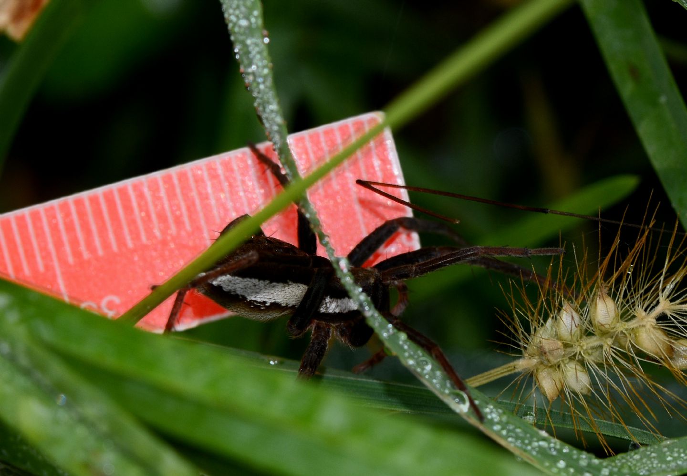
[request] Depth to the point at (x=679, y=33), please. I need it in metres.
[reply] 0.076 metres
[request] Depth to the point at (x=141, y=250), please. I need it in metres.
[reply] 0.059 metres
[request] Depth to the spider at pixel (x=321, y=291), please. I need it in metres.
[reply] 0.058 metres
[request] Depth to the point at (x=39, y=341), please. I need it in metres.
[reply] 0.041 metres
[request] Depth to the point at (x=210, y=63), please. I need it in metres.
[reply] 0.076 metres
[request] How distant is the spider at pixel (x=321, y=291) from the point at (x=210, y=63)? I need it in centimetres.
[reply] 2.7 centimetres
